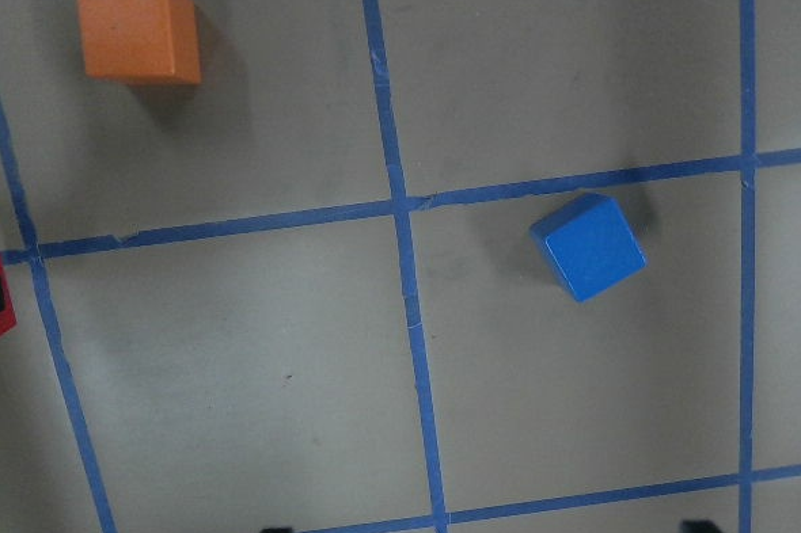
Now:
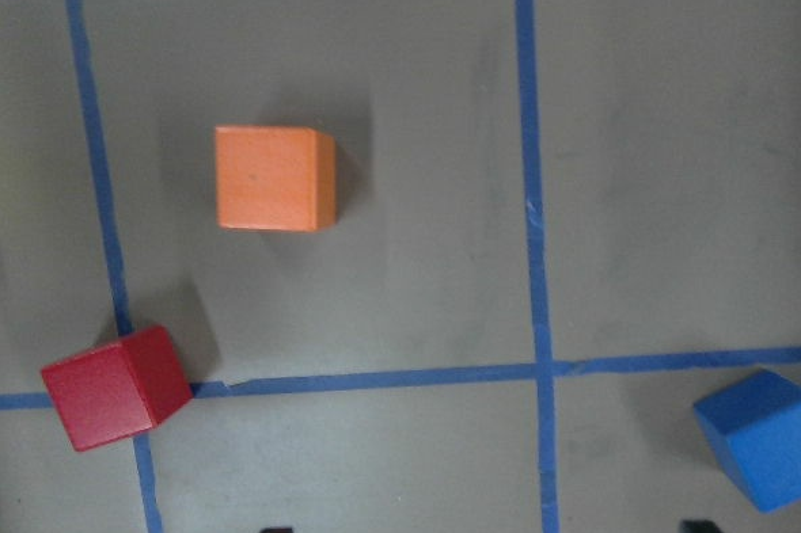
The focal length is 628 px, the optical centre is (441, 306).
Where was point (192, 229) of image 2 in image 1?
[69, 92]
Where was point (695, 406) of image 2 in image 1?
[531, 228]
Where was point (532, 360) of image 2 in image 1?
[389, 197]
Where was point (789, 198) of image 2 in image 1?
[595, 40]
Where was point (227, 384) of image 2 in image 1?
[118, 237]
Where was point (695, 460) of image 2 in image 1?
[536, 278]
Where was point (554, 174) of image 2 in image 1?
[393, 25]
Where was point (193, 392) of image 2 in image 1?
[86, 247]
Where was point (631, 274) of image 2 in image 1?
[468, 114]
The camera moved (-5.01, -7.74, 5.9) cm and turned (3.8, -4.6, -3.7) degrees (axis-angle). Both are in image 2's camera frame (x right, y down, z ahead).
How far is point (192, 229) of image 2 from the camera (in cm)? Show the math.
Same point in image 1: (69, 92)
Lens distortion: small
Corrected for the turn = (69, 92) rotated by (-3.8, 4.6, 3.7) degrees = (153, 125)
Parallax in y = 125 − 229 = -104 px
Pixels from centre = 125 − 306 = -181 px
Depth = (focal length × move down − pixels from centre × move ahead) / parallax = (628 × (-7.74) − (-181) × 5.9) / (-104) = (-4860.72 − (-1067.9)) / (-104) = -3792.82 / (-104) = 36.5 cm
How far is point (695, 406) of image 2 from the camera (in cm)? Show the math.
Same point in image 1: (531, 228)
Lens distortion: small
Corrected for the turn = (531, 228) rotated by (-3.8, 4.6, 3.7) degrees = (586, 277)
Parallax in y = 277 − 406 = -129 px
Pixels from centre = 277 − 306 = -29 px
Depth = (focal length × move down − pixels from centre × move ahead) / parallax = (628 × (-7.74) − (-29) × 5.9) / (-129) = (-4860.72 − (-171.1)) / (-129) = -4689.62 / (-129) = 36.4 cm
